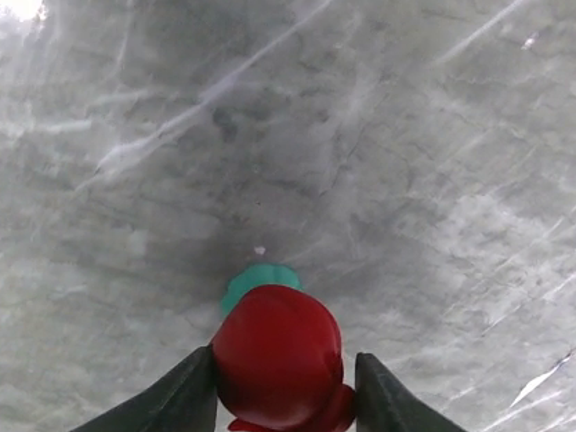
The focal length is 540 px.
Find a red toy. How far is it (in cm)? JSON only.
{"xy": [278, 341], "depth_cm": 13.0}
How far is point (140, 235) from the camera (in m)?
0.146
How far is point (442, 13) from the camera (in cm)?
12.6
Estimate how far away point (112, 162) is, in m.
0.131
